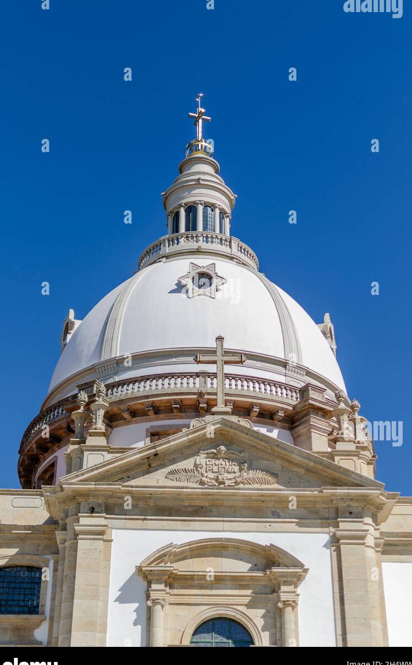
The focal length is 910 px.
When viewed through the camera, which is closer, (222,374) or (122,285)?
(222,374)

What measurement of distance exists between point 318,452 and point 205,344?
11.0m

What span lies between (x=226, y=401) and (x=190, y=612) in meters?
11.3

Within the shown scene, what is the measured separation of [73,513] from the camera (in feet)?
83.8

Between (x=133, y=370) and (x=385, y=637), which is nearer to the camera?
(x=385, y=637)

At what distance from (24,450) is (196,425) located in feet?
48.9

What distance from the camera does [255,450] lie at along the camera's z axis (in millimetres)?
26330

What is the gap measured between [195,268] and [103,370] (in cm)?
650

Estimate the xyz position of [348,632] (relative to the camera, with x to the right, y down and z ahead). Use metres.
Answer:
(3.75, 7.89, 24.11)

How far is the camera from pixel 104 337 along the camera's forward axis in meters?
39.0

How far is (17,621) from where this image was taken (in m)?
26.4

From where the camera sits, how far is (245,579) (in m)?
25.0

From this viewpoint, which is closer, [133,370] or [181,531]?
[181,531]

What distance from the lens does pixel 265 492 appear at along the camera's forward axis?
25.6 metres

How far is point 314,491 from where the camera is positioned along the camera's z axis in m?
25.7

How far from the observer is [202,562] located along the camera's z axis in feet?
82.4

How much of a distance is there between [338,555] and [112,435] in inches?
505

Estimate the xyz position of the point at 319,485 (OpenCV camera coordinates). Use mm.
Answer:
(3254, 4373, 26073)

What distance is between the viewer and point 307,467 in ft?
85.6

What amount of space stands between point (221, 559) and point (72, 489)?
14.9 feet

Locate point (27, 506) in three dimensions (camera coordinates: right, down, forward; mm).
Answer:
(-5656, 5507, 29053)
